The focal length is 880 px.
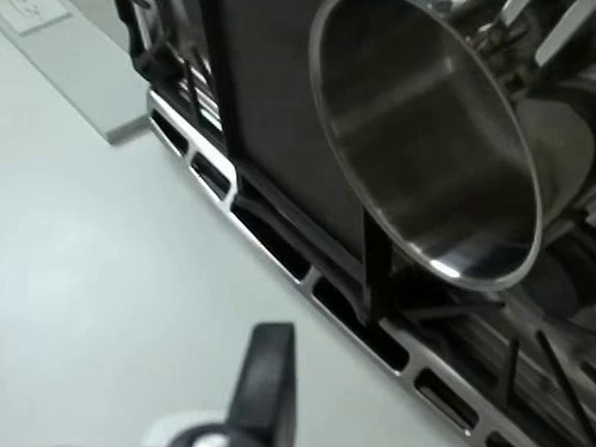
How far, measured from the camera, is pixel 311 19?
636 millimetres

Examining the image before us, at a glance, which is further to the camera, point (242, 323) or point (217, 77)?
point (242, 323)

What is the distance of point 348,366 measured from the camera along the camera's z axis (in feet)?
3.02

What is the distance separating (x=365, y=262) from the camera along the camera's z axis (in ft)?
2.46

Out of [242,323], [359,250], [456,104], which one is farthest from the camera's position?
[242,323]

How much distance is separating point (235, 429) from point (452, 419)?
756 mm

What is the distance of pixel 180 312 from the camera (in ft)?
3.16

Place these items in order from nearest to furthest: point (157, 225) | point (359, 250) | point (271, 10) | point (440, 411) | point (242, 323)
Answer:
point (271, 10) < point (359, 250) < point (440, 411) < point (242, 323) < point (157, 225)

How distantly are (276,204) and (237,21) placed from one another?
193mm

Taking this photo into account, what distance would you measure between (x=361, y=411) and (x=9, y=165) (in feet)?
1.84

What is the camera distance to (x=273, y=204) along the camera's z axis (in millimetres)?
860

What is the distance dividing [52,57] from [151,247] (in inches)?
15.06

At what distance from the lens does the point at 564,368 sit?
719 millimetres

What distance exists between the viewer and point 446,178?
0.60m

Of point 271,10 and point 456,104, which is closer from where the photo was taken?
point 456,104

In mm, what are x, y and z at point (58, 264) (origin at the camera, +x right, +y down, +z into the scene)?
(-270, 47, 1025)

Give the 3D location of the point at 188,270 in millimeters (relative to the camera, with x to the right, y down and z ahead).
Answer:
(-122, 53, 1005)

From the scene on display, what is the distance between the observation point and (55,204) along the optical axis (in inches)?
42.92

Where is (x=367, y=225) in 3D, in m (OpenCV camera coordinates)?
(0.058, 0.002, 0.717)

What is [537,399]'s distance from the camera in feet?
2.53

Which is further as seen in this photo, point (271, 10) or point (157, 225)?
point (157, 225)

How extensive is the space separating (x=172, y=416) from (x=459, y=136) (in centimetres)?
43.8

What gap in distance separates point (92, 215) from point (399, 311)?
17.24 inches
